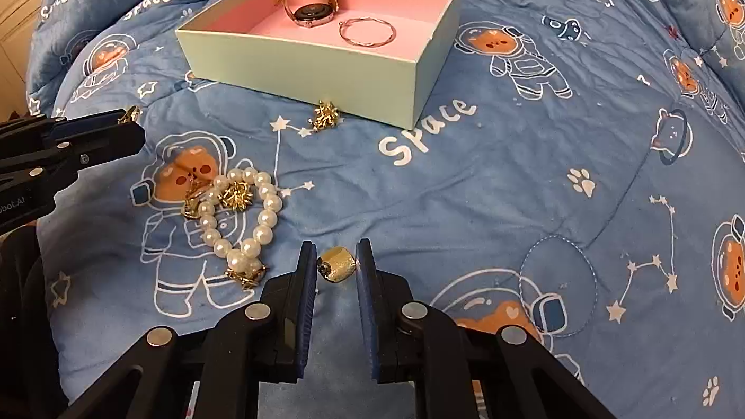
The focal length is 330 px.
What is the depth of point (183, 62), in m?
0.277
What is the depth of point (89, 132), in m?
0.129
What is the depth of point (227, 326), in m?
0.071
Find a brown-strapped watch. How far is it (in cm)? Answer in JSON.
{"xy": [310, 15], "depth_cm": 29.4}
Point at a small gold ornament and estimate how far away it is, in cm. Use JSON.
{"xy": [236, 197], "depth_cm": 17.7}
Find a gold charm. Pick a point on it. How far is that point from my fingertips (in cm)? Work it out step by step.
Where the fingertips would meet: pixel (340, 255), depth ≈ 12.9 cm
Gold charm: pixel (336, 264), depth ≈ 12.6 cm
Forward = object depth − fingertip depth = 12.6 − 12.9 = -0.3 cm
Right of the fingertips ≈ -0.2 cm
Down from the fingertips ≈ 0.3 cm
Distance = √(forward² + right² + down²) = √((-0.3)² + (-0.2)² + 0.3²) = 0.5 cm
